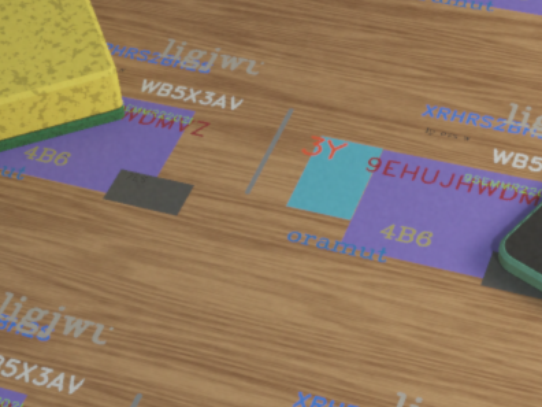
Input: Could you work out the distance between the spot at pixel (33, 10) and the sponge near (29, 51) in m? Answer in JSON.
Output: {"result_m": 0.029}
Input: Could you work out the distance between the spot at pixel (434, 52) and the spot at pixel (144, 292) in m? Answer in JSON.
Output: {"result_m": 0.187}
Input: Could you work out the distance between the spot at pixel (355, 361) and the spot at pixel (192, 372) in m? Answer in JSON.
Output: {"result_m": 0.062}
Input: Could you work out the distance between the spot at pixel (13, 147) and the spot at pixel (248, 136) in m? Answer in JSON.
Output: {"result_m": 0.105}
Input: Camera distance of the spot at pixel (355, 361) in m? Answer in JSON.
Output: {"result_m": 0.561}
